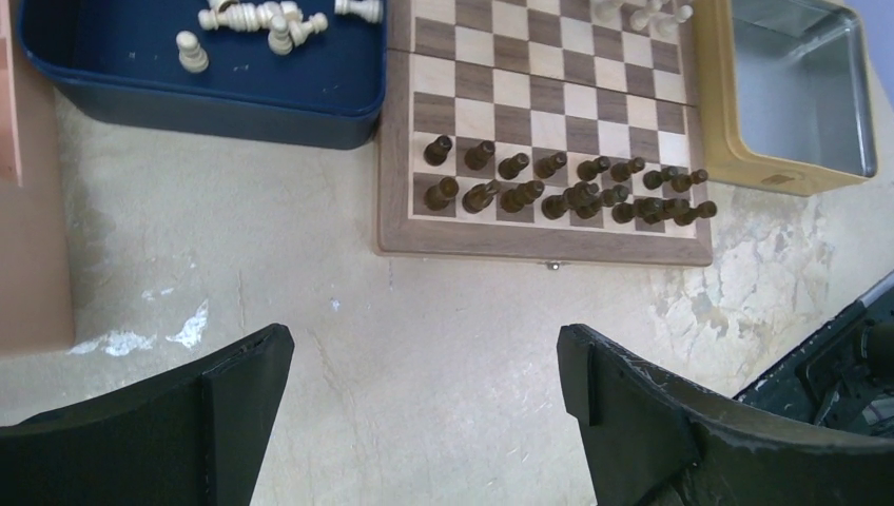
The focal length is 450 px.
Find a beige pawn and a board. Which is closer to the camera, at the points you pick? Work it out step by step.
Beige pawn: at (194, 57), depth ≈ 28.6 cm
Board: at (479, 90), depth ≈ 33.6 cm
Compare the depths: 28.6 < 33.6
Closer to the camera: beige pawn
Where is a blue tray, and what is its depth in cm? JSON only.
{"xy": [97, 42], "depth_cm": 28.0}
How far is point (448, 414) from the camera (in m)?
0.321
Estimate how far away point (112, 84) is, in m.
0.235
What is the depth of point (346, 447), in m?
0.296
